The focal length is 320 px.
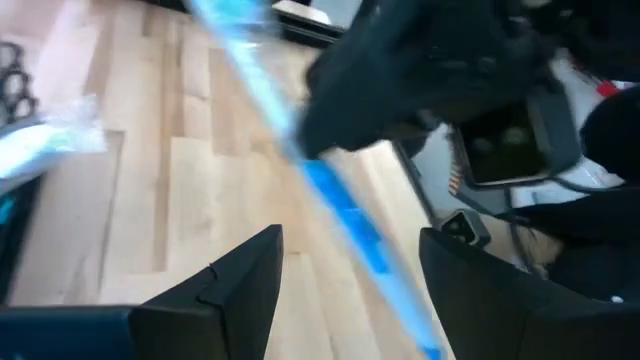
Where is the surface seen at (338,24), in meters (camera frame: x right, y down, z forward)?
(0.031, -0.312, 0.634)

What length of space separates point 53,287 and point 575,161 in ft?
1.016

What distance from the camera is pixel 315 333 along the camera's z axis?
26.9 centimetres

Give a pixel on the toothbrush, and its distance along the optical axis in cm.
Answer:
[340, 204], 11.8 cm

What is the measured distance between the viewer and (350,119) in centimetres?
10.1

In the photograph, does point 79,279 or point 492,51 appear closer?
point 492,51

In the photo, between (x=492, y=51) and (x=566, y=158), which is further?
(x=566, y=158)

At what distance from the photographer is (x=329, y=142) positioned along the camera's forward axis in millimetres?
106

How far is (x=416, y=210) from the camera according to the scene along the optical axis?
1.376 ft

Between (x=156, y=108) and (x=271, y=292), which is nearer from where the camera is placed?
(x=271, y=292)

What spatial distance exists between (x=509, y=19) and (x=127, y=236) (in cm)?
27.7

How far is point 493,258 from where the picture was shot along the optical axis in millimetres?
81

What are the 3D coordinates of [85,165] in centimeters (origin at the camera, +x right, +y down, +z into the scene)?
(-20.1, -1.5, 27.2)

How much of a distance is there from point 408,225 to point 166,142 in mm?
286

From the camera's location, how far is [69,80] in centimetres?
31.6

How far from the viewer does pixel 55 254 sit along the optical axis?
22.5cm

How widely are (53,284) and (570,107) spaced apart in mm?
319

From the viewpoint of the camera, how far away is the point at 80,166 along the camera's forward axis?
26.9 cm
